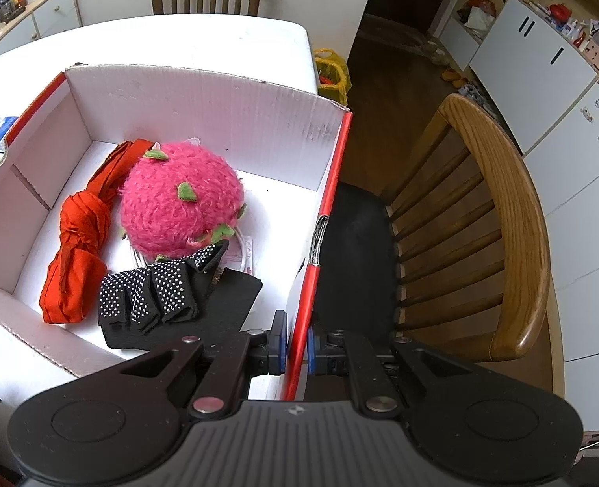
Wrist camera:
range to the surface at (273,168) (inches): 10
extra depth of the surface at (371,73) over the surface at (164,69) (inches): 58
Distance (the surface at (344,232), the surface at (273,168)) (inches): 15
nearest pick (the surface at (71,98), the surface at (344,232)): surface at (71,98)
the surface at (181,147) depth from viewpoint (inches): 8
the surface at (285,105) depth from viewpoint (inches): 8
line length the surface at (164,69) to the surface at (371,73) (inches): 73
